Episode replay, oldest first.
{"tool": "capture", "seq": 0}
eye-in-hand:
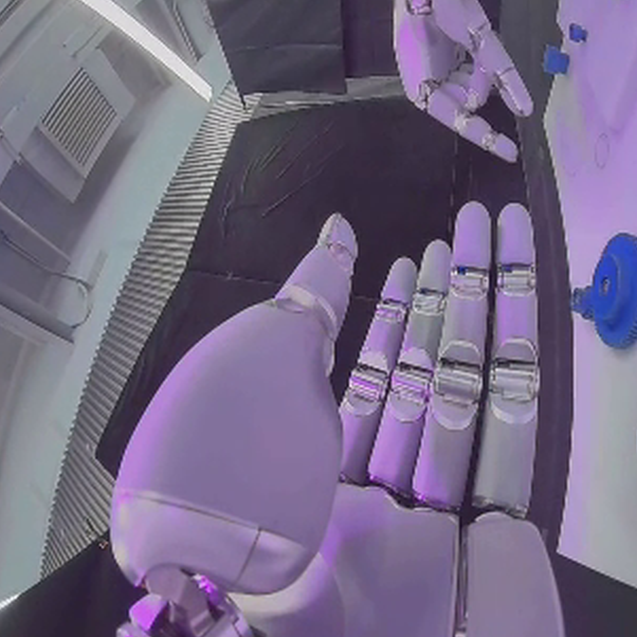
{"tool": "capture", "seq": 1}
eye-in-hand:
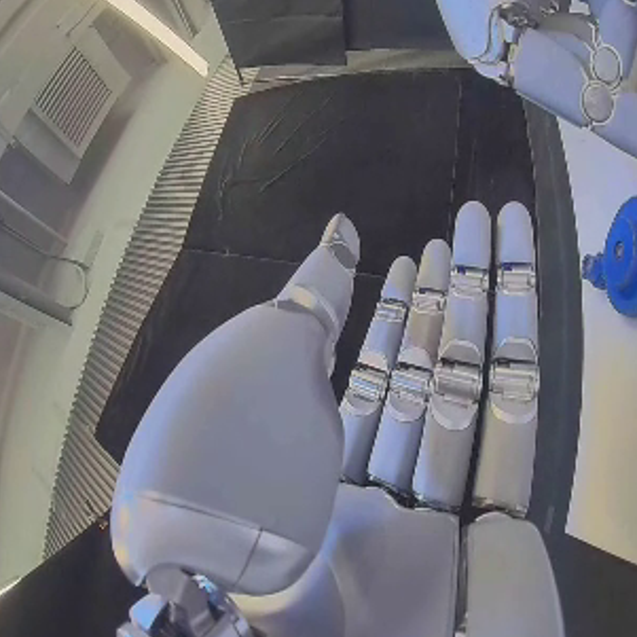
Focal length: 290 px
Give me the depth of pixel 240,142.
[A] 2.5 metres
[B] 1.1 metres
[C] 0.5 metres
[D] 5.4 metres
B
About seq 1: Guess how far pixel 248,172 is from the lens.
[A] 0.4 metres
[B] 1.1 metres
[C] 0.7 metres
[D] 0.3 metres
B
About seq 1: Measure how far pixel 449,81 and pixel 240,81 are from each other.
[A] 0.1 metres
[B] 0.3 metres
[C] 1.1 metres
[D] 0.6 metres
C
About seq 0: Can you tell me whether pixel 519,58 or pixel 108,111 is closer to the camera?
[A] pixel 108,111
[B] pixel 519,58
B
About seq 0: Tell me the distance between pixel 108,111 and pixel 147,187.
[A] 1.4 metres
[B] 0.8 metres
B
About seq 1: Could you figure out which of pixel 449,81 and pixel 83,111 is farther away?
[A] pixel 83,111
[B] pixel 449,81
A
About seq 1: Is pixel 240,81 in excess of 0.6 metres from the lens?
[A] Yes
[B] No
A
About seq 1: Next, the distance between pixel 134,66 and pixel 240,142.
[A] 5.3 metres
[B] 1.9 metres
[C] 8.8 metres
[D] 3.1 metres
B
